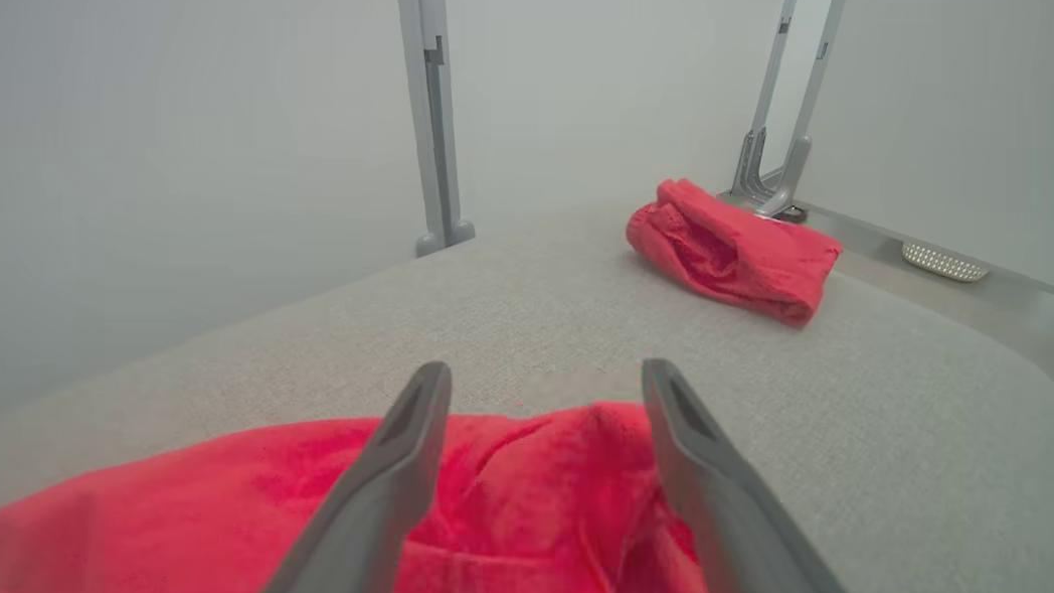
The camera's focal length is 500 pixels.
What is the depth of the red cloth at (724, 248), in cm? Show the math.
Real span ≈ 15.2 cm
Opposite edges: (634, 214), (822, 286)
Span in the image = √((822 - 634)² + (286 - 214)²) = 201 px
Distance from the camera = focal length × real span / span in the image = 500 × 15.2 / 201 = 37.8 cm
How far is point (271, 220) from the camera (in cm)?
60.2
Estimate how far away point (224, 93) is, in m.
0.508
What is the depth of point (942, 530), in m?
0.243
